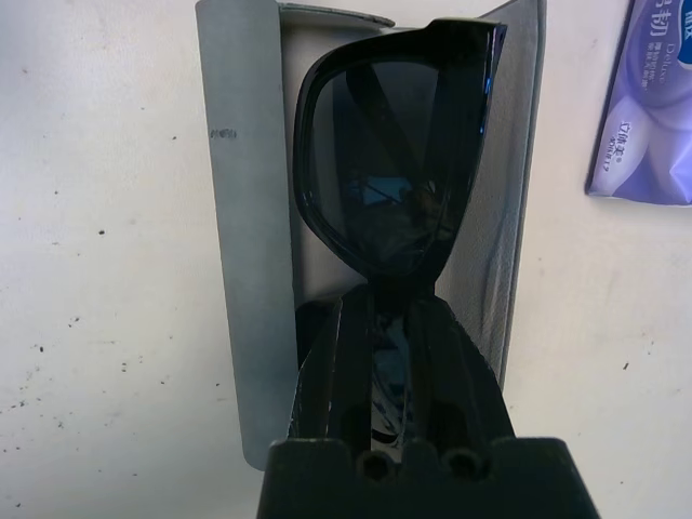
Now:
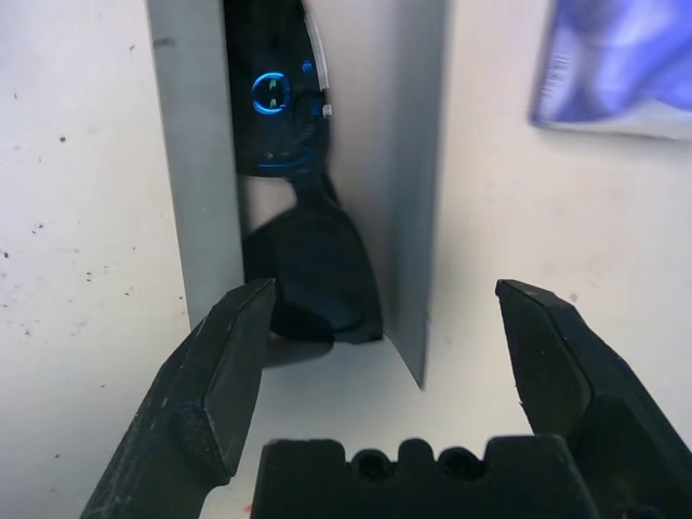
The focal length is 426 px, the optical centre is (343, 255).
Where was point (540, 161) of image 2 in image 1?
[594, 231]
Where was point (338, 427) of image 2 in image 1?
hidden
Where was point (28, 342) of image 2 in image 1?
[61, 434]
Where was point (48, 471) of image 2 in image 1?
out of view
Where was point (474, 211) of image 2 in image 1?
[524, 285]
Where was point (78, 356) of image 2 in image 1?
[111, 446]
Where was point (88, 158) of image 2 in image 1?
[126, 250]
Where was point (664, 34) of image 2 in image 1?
out of view
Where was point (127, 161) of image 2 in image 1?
[166, 252]
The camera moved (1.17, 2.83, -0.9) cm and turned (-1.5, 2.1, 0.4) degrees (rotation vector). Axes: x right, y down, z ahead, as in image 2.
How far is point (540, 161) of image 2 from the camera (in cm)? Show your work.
In image 1: (594, 231)
Lens distortion: small
With the camera's turn undone = (594, 231) rotated by (1.5, -2.1, -0.4) degrees = (574, 219)
Parallax in y = 219 − 161 = 58 px
Pixels from centre = 219 − 255 = -36 px
Depth = (focal length × move down − pixels from centre × move ahead) / parallax = (426 × 2.83 − (-36) × (-0.9)) / 58 = (1205.58 − 32.4) / 58 = 1173.18 / 58 = 20.2 cm
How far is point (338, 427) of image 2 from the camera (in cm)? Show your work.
In image 1: hidden, so can't triangulate
Depth by eye ≈ 21.6 cm
